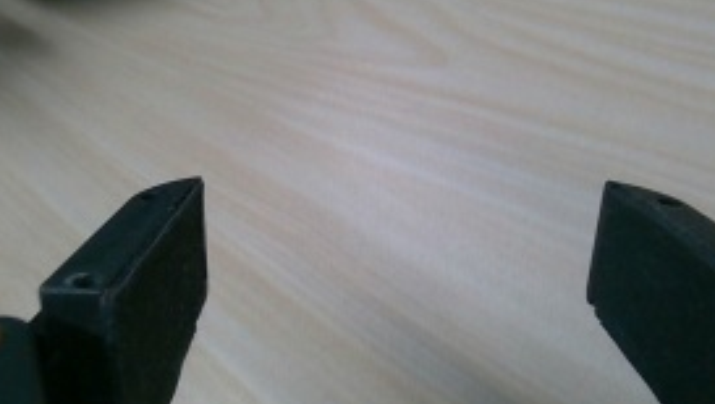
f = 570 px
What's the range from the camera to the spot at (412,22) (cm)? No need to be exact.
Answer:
That's 23 cm.
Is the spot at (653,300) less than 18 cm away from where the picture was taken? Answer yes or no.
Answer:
Yes.
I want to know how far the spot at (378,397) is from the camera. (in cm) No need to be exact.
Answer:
Estimated at 15 cm.
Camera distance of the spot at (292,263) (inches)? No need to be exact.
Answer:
Looks like 7 in.
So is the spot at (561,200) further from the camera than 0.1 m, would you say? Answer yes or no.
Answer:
Yes.
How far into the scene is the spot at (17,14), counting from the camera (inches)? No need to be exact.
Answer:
It's roughly 14 in from the lens.
